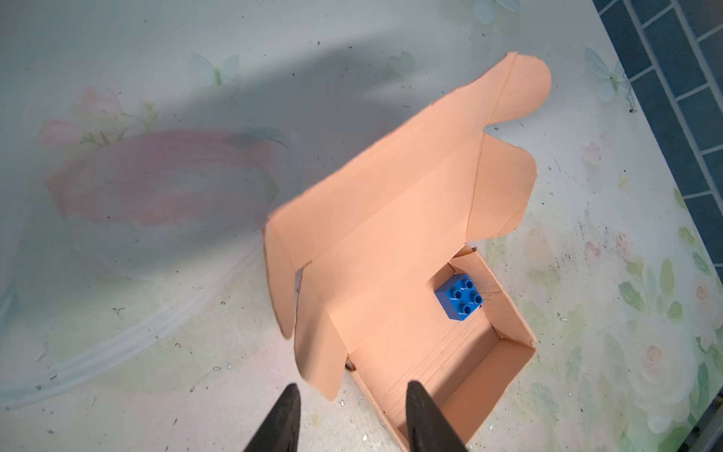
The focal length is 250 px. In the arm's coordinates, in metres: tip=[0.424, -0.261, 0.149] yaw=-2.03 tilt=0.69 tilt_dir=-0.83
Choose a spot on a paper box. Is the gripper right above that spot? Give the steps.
Paper box: pixel (372, 234)
Where the gripper would land: (323, 360)
Error right in the image ≈ 0.023 m
Error up in the image ≈ 0.064 m
Image right, in the arm's axes = (cos(yaw), sin(yaw)) = (cos(-2.03), sin(-2.03)) = (-0.443, -0.896)
Image up, in the arm's axes = (-sin(yaw), cos(yaw)) = (0.896, -0.443)
Move = error right · image right + error up · image up = 0.023 · (-0.443, -0.896) + 0.064 · (0.896, -0.443) = (0.047, -0.049) m
Target = tip + move = (0.424, -0.261) + (0.047, -0.049) = (0.471, -0.310) m
Length of the move = √(0.047² + (-0.049)²) = 0.068 m
Lined up (within 0.02 m)? 0.068 ≥ 0.02, so no
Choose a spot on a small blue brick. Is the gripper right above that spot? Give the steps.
Small blue brick: pixel (458, 295)
Where the gripper would land: (323, 360)
Error right in the image ≈ 0.144 m
Error up in the image ≈ 0.030 m
Image right, in the arm's axes = (cos(yaw), sin(yaw)) = (cos(-2.03), sin(-2.03)) = (-0.443, -0.896)
Image up, in the arm's axes = (-sin(yaw), cos(yaw)) = (0.896, -0.443)
Move = error right · image right + error up · image up = 0.144 · (-0.443, -0.896) + 0.030 · (0.896, -0.443) = (-0.037, -0.142) m
Target = tip + move = (0.424, -0.261) + (-0.037, -0.142) = (0.387, -0.403) m
Length of the move = √((-0.037)² + (-0.142)²) = 0.147 m
Lined up (within 0.02 m)? 0.147 ≥ 0.02, so no
